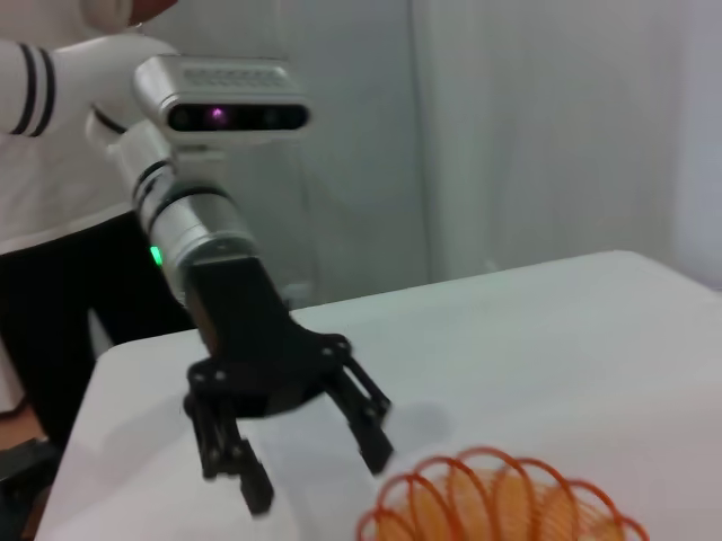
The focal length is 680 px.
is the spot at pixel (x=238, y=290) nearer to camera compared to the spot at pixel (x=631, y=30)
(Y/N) Y
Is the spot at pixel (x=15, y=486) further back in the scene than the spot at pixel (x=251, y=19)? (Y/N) N
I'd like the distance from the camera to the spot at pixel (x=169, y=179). around 41 centimetres
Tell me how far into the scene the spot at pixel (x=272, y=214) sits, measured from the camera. around 203 centimetres
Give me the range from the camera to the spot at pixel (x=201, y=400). around 32 centimetres
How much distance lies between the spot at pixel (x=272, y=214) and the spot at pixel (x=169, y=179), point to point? around 163 centimetres
